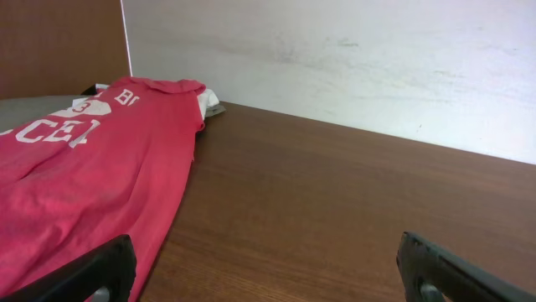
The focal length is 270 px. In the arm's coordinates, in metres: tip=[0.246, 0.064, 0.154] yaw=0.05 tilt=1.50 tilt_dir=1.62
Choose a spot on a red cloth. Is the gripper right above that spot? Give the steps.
Red cloth: at (94, 190)
Where the gripper would land: below the picture
Error right in the picture ≈ -0.190 m
Error up in the picture ≈ 0.182 m
Picture right, in the arm's axes = (cos(yaw), sin(yaw)) = (cos(0.05), sin(0.05)) = (0.999, 0.050)
Picture up, in the arm's axes = (-sin(yaw), cos(yaw)) = (-0.050, 0.999)
Move = error right × picture right + error up × picture up = -0.190 × (0.999, 0.050) + 0.182 × (-0.050, 0.999) = (-0.199, 0.172) m
New position = tip + move = (0.246, 0.064) + (-0.199, 0.172) = (0.047, 0.236) m
Distance to move = √((-0.199)² + 0.172²) = 0.263 m
Lined up (within 0.02 m)? 0.263 ≥ 0.02, so no
